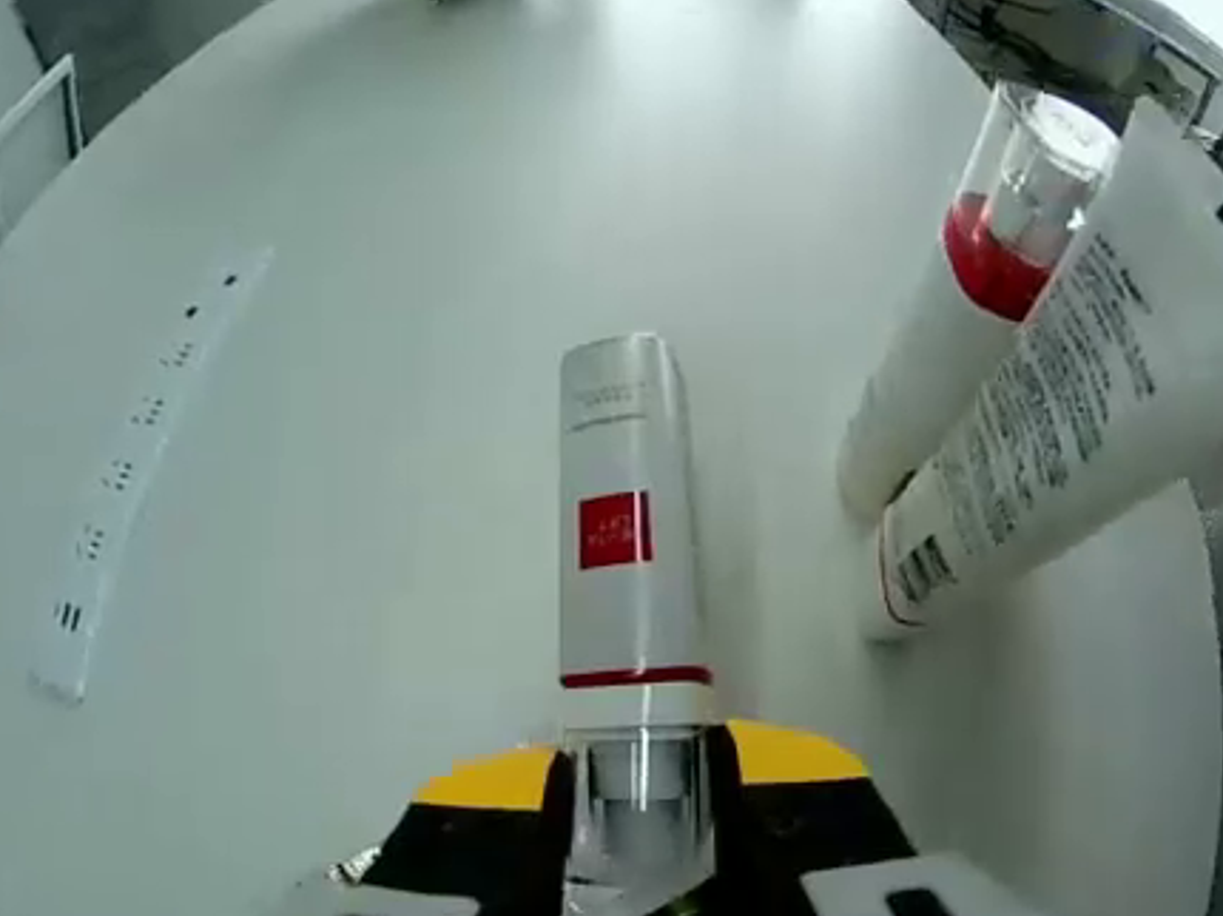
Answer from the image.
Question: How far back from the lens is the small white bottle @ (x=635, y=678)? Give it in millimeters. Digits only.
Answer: 105

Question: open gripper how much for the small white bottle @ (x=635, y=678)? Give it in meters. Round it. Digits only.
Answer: 0.03

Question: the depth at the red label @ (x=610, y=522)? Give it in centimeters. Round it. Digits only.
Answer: 12

